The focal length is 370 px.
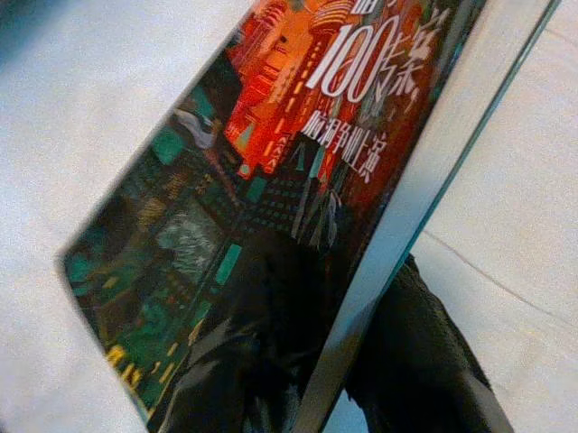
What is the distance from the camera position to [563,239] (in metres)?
0.126

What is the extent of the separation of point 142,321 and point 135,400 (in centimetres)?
3.0

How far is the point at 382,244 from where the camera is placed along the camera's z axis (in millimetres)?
61

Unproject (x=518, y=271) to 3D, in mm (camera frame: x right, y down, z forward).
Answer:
(80, 20, 126)

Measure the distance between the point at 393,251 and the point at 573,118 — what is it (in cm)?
12.6

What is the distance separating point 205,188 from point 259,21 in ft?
0.262

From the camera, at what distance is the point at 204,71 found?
17.3 cm

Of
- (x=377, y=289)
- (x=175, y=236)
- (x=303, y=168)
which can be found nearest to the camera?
(x=377, y=289)

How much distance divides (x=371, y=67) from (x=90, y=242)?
0.145 m

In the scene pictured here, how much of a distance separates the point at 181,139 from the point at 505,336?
0.147 meters

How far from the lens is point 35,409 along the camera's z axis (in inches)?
5.80

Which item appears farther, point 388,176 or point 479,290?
point 479,290

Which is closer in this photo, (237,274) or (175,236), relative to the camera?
(237,274)

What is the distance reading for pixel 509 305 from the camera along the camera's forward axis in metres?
0.123

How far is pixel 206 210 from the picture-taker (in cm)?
14.5

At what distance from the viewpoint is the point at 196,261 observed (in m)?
0.141

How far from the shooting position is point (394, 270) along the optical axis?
2.46 inches

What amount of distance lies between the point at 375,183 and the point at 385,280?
18mm

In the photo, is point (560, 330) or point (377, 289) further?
point (560, 330)

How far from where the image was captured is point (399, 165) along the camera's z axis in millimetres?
62

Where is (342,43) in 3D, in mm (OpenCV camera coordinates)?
(17, -52, 112)

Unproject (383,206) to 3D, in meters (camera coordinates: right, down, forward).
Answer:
(0.016, -0.001, 0.062)

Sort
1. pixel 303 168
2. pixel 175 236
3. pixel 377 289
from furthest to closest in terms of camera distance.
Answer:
pixel 175 236 > pixel 303 168 > pixel 377 289
